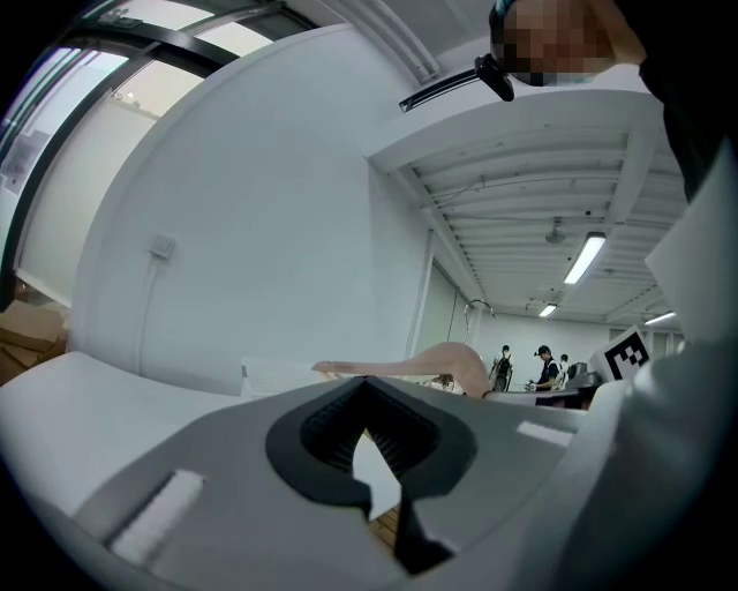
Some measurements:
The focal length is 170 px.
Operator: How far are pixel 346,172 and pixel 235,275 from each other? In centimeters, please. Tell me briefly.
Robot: Pixel 346,172 and pixel 235,275 are 92.4 centimeters apart.
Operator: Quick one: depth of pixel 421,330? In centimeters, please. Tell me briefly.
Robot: Pixel 421,330 lies at roughly 233.2 centimeters from the camera.
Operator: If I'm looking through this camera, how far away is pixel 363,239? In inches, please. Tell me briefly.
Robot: Pixel 363,239 lies at roughly 45.9 inches from the camera.
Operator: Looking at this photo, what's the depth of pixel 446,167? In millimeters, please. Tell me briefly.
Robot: The distance from the camera to pixel 446,167 is 1280 millimeters.
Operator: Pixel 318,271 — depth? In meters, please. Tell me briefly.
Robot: The estimated depth of pixel 318,271 from the camera is 0.931 meters.
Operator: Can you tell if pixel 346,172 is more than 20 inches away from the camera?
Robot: yep
